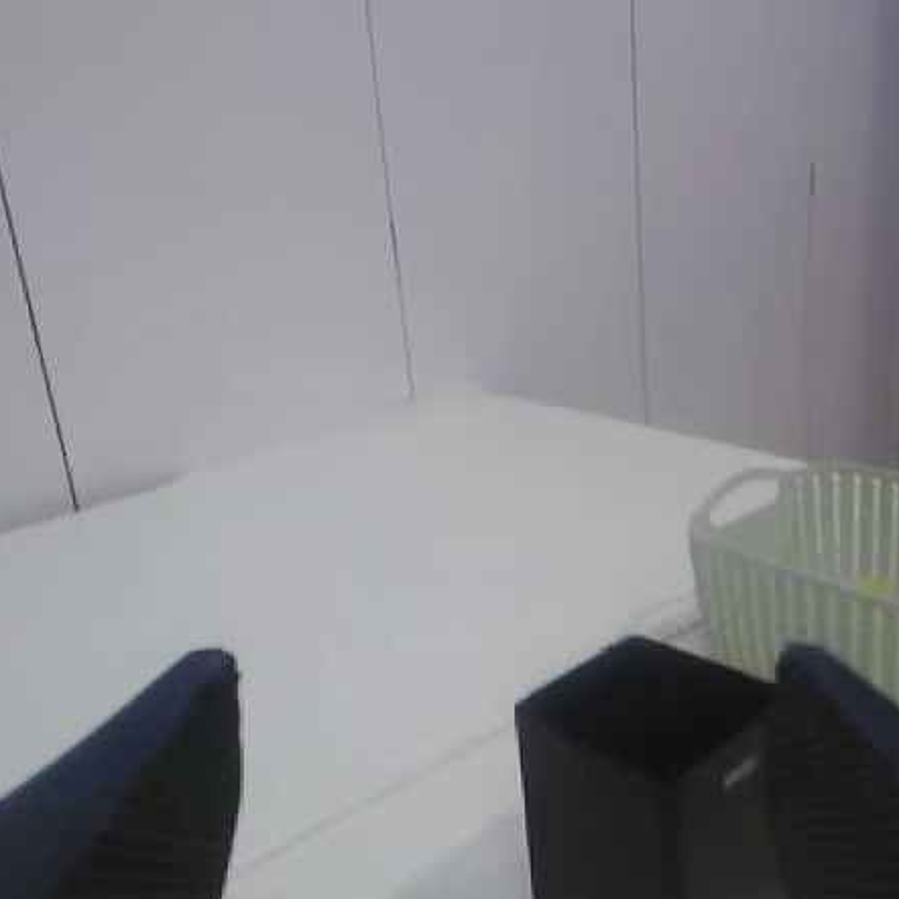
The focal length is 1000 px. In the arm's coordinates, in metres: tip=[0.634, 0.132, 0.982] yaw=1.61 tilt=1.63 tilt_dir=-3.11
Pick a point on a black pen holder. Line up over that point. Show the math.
Black pen holder: pixel (655, 834)
Spot straight below the gripper: below the image
Error right in the image ~ 0.046 m
Error up in the image ~ 0.179 m
Image right, in the arm's axes = (cos(yaw), sin(yaw)) = (cos(1.61), sin(1.61)) = (-0.039, 0.999)
Image up, in the arm's axes = (-sin(yaw), cos(yaw)) = (-0.999, -0.039)
Move = error right * image right + error up * image up = 0.046 * (-0.039, 0.999) + 0.179 * (-0.999, -0.039) = (-0.181, 0.039) m
Goal = tip + move = (0.634, 0.132) + (-0.181, 0.039) = (0.453, 0.171) m
Length of the move = sqrt((-0.181)**2 + 0.039**2) = 0.185 m
Lined up before the move (within 0.02 m)? 0.185 >= 0.02, so no
